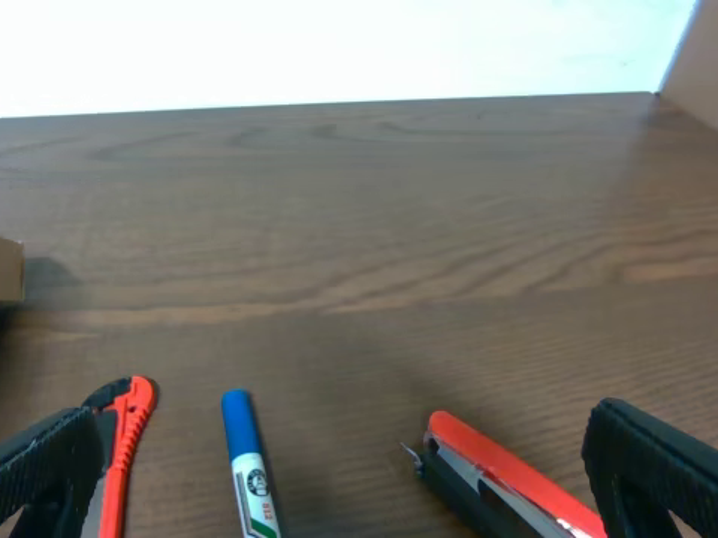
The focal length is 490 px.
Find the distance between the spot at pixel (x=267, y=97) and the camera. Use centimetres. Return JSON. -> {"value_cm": 56.2}
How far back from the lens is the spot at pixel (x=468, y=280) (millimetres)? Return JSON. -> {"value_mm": 353}
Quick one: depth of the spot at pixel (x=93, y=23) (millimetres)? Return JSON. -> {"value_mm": 459}
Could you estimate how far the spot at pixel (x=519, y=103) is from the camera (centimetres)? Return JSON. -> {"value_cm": 61.5}
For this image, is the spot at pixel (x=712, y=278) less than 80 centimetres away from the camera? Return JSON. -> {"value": true}
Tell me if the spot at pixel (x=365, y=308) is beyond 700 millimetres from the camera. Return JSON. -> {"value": false}
